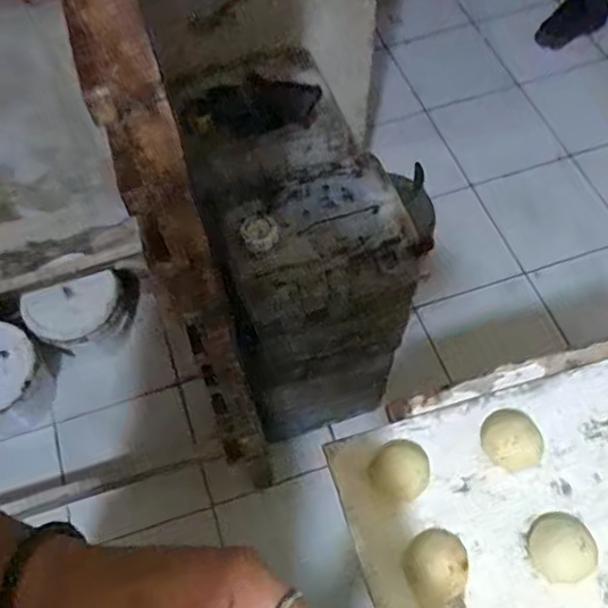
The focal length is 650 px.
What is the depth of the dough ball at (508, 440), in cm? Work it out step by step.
Edge pixels: (480, 440), (543, 440)
True size ~ 5.9 cm
Size in pixels = 543 - 480 = 63 px
Depth = focal length * true size / size in pixels = 650 * 5.9 / 63 = 60.9 cm
